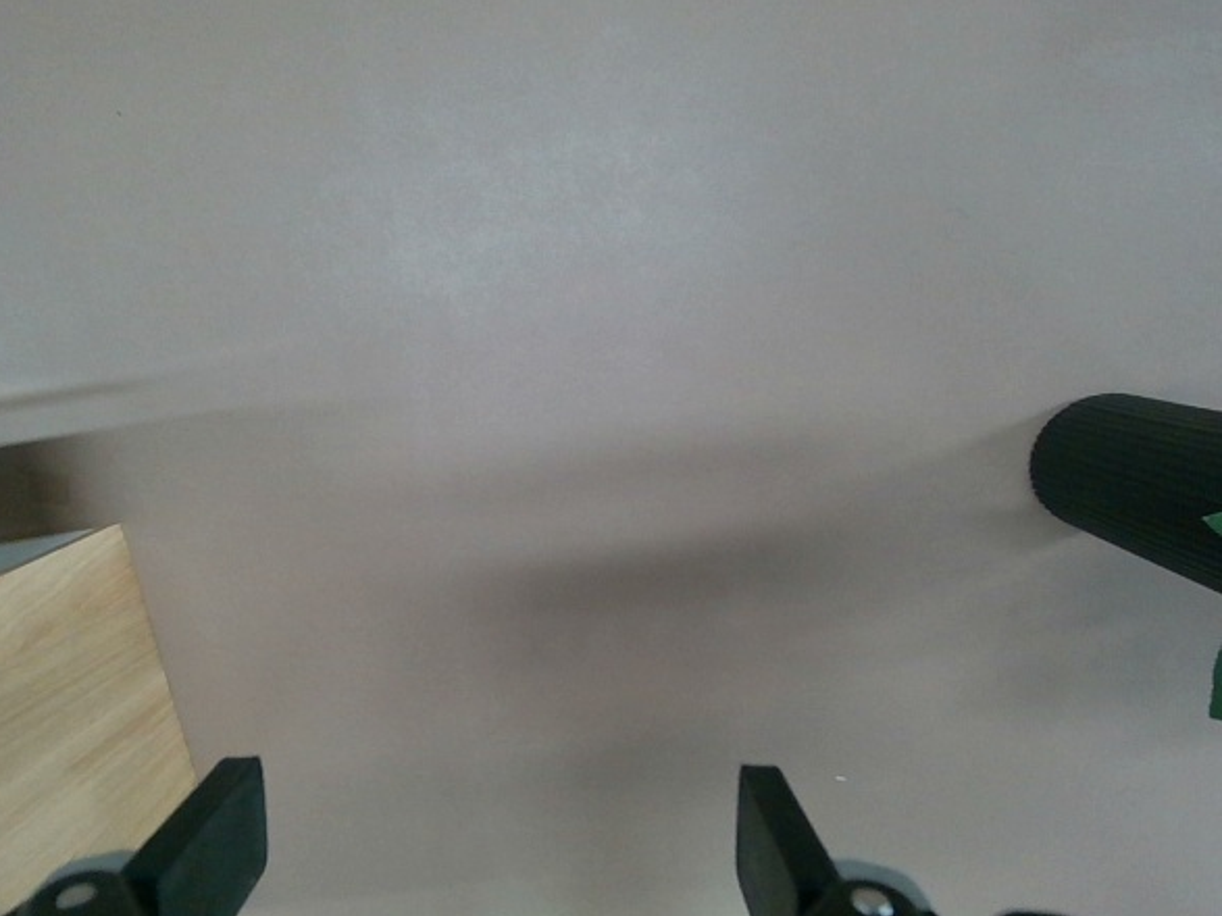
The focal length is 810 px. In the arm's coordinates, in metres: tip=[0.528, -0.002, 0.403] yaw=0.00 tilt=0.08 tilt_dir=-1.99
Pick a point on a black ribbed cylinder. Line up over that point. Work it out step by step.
Black ribbed cylinder: at (1127, 467)
Spot straight below the gripper: (558, 463)
Gap right in the picture ~ 0.325 m
Gap up in the picture ~ 0.011 m
Picture right, in the arm's axes = (cos(yaw), sin(yaw)) = (cos(0.00), sin(0.00)) = (1.000, 0.000)
Picture up, in the arm's axes = (-sin(yaw), cos(yaw)) = (0.000, 1.000)
Move = gap right * picture right + gap up * picture up = 0.325 * (1.000, 0.000) + 0.011 * (0.000, 1.000) = (0.325, 0.011) m
Goal = tip + move = (0.528, -0.002) + (0.325, 0.011) = (0.853, 0.009) m
Distance to move = sqrt(0.325**2 + 0.011**2) = 0.325 m
Already lined up (within 0.02 m)? 0.325 >= 0.02, so no
